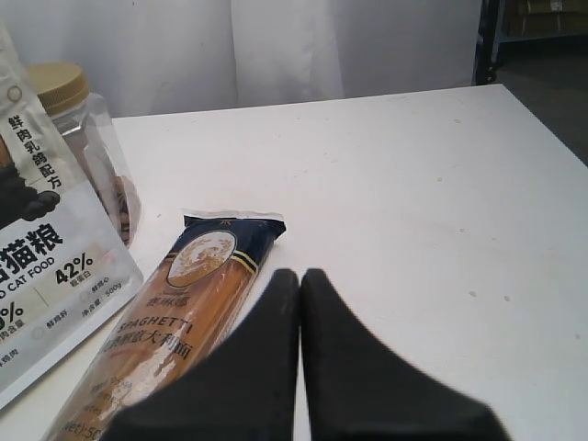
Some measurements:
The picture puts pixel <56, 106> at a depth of 32.4 cm.
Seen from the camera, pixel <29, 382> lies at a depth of 29.0 cm.
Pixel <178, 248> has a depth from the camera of 35.4 cm.
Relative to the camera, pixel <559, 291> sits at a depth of 33.5 cm.
